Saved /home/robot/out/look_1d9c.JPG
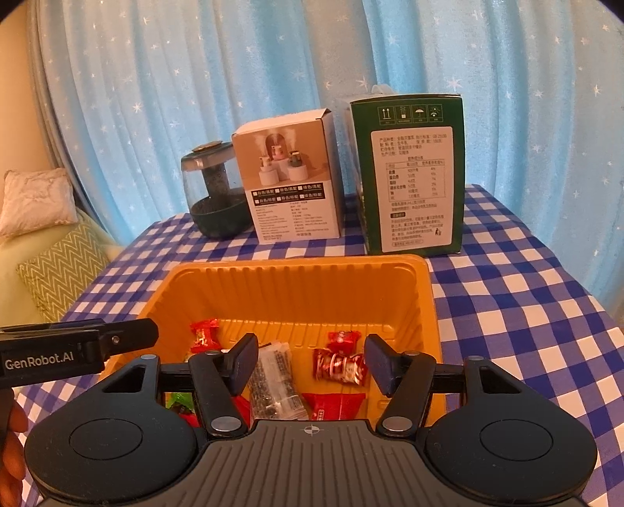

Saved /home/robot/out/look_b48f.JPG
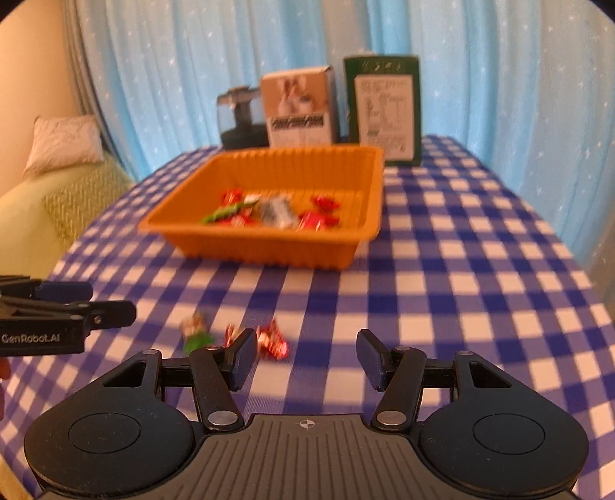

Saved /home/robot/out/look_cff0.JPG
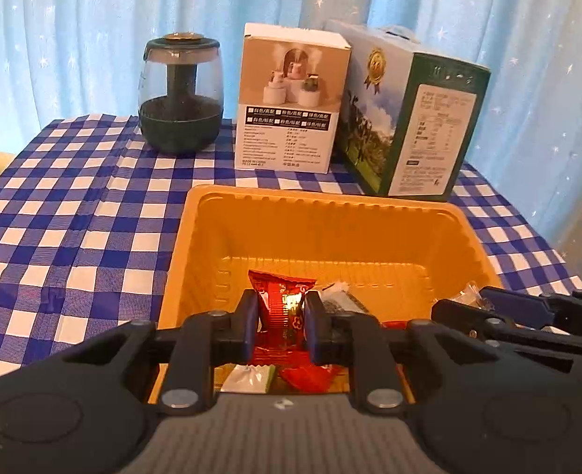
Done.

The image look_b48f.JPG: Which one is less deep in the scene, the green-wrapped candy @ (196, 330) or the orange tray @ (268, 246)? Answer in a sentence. Between the green-wrapped candy @ (196, 330) and the orange tray @ (268, 246), the one closer to the camera is the green-wrapped candy.
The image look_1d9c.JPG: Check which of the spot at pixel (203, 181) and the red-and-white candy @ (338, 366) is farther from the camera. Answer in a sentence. Given the spot at pixel (203, 181) and the red-and-white candy @ (338, 366), the farther one from the lens is the spot at pixel (203, 181).
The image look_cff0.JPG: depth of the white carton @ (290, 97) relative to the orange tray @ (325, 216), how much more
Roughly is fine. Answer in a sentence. The white carton @ (290, 97) sits deeper in the scene than the orange tray @ (325, 216), by 4 inches.
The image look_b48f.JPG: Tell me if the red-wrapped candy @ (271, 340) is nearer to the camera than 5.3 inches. nope
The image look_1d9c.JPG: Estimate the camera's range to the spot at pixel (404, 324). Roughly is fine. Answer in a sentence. The picture puts the spot at pixel (404, 324) at a depth of 10 inches.
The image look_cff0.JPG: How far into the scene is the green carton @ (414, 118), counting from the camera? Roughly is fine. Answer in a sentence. The green carton @ (414, 118) lies at roughly 15 inches from the camera.
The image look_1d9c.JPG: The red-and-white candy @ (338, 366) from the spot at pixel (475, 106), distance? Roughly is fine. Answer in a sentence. The Euclidean distance from the red-and-white candy @ (338, 366) to the spot at pixel (475, 106) measures 22 inches.
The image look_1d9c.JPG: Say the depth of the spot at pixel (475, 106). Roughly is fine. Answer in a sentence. The camera is separated from the spot at pixel (475, 106) by 18 inches.
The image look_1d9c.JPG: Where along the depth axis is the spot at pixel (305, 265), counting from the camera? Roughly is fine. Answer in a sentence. Judging by eye, the spot at pixel (305, 265) is 11 inches from the camera.
